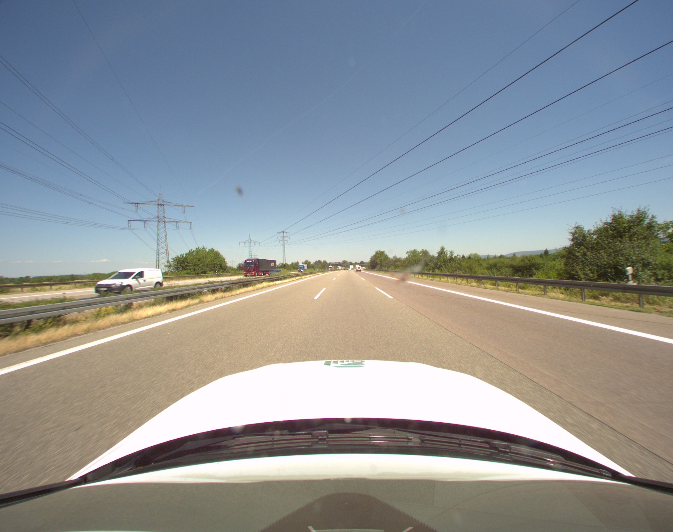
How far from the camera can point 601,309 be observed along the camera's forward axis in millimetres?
8143

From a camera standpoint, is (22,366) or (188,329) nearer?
(22,366)

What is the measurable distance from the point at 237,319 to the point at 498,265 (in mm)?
23290

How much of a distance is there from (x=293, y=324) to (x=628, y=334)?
7.45 metres

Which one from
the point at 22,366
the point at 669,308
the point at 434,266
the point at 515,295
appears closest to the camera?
the point at 22,366

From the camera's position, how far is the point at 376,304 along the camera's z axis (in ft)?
33.9

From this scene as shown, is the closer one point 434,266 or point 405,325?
point 405,325

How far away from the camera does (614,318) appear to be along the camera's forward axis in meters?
6.81

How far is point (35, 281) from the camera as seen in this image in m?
23.2

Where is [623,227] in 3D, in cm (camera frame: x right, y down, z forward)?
(1443, -188, 1290)

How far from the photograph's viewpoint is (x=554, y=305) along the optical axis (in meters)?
9.04

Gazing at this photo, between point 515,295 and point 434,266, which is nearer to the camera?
point 515,295

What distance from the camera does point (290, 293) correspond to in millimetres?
15488

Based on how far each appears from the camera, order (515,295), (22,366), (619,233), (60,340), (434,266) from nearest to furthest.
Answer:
(22,366), (60,340), (515,295), (619,233), (434,266)

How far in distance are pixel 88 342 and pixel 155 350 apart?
2072 mm

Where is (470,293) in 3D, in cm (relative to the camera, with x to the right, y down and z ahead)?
(680, 152, 1327)

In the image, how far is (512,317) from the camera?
7.23 m

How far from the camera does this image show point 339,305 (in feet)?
33.2

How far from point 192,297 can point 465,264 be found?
88.4 ft

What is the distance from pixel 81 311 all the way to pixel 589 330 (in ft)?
43.5

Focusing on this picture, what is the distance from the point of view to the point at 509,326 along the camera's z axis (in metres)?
6.20

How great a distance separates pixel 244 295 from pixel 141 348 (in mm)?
10116

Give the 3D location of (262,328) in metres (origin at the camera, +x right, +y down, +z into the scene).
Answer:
(-1.99, 1.60, 6.40)
